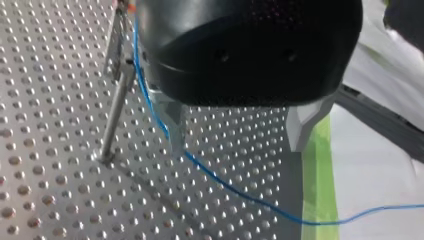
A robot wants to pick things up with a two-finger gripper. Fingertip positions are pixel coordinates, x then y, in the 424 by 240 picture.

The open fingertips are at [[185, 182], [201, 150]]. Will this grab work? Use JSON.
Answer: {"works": true}

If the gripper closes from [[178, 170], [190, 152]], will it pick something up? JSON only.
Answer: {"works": true}

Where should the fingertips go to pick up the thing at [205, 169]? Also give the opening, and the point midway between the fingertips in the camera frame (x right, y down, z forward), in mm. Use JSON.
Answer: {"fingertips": [[193, 182], [206, 155]], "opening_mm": 39, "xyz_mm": [-16, 42, 325]}

